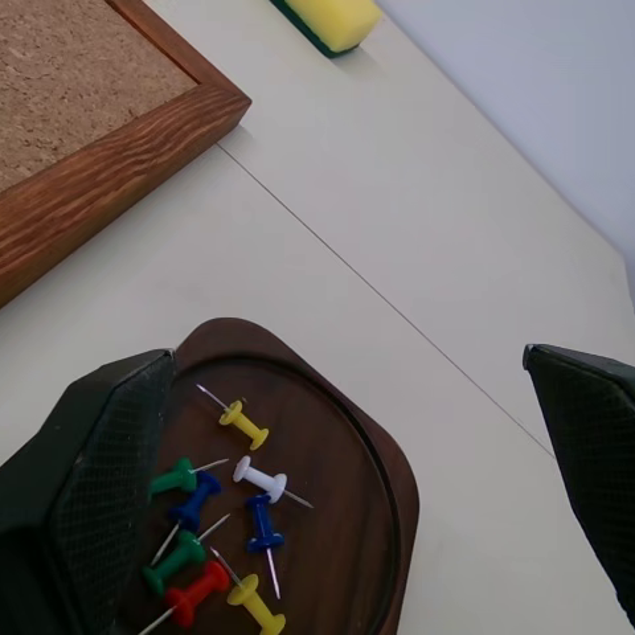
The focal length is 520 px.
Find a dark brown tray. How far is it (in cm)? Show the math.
Position in the image: (334, 476)
Edges: (177, 350), (400, 607)
Span in the image = √((400 - 177)² + (607 - 350)²) = 340 px
Real span ≈ 10.6 cm
Distance = focal length · real span / span in the image = 520 · 10.6 / 340 = 16.2 cm
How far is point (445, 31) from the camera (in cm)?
51.8
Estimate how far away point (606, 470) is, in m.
0.076
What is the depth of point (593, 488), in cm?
7.9
